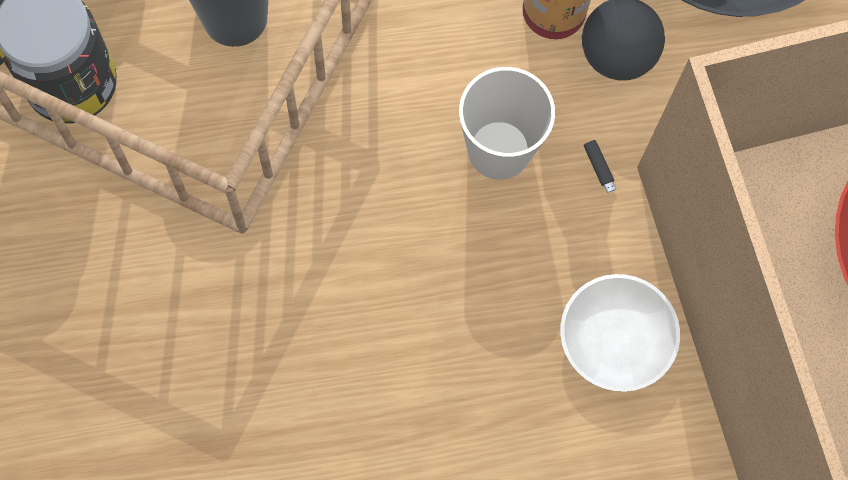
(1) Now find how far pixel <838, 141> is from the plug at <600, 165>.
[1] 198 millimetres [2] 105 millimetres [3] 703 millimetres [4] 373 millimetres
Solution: 1
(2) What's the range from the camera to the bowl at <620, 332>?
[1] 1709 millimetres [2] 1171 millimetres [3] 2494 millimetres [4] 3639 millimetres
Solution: 2
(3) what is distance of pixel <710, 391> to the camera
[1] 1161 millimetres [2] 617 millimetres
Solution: 1
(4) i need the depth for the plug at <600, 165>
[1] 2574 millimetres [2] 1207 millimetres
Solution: 2
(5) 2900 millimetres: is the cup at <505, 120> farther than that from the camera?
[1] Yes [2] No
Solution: 2
